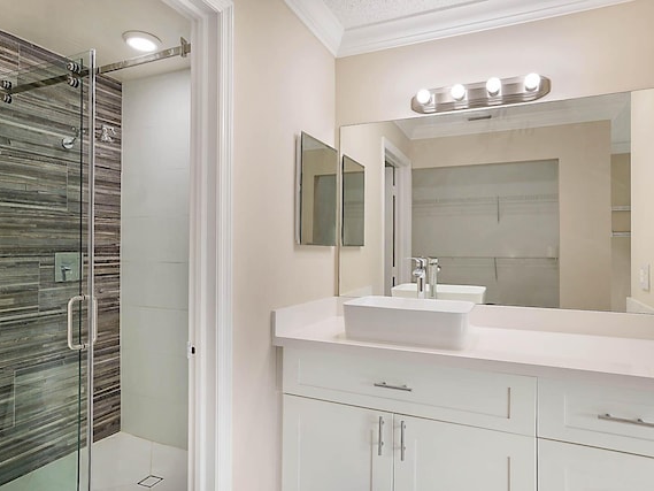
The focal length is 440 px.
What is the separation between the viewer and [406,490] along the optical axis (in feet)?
5.45

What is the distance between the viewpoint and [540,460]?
58.2 inches

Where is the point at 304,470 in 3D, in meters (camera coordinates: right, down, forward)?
(-0.10, 0.94, 1.84)

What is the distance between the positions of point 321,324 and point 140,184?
4.64 feet

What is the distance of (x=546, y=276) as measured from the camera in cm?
205

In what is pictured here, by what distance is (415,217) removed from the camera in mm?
2319

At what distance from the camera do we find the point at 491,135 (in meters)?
2.16

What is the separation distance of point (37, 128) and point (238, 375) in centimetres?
120

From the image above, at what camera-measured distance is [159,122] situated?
102 inches

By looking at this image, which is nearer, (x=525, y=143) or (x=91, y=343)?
(x=91, y=343)

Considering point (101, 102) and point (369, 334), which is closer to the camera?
point (369, 334)

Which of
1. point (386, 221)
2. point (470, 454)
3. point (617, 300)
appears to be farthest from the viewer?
point (386, 221)

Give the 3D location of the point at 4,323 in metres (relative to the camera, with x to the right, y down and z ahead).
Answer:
(-1.35, 0.33, 1.83)

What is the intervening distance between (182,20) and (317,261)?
4.18ft

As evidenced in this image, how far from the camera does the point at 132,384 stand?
2.68 m

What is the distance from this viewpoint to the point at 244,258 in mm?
1660

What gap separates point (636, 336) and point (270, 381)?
1.56m

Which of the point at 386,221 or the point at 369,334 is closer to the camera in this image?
the point at 369,334

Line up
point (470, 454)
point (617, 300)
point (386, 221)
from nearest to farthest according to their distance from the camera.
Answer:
1. point (470, 454)
2. point (617, 300)
3. point (386, 221)

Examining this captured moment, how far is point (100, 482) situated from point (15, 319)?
3.49ft

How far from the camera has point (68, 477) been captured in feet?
5.48

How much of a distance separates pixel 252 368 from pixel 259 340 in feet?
0.36

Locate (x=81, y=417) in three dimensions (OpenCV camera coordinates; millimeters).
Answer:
(-959, 672, 1713)
